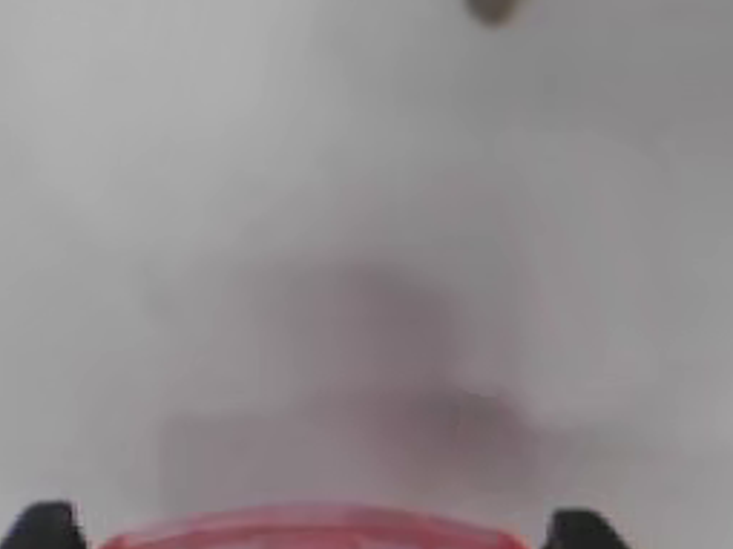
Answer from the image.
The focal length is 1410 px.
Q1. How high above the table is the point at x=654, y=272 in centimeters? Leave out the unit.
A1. 0.0

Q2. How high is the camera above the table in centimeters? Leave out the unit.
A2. 11.7

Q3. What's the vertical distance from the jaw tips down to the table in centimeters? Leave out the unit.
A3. 2.0

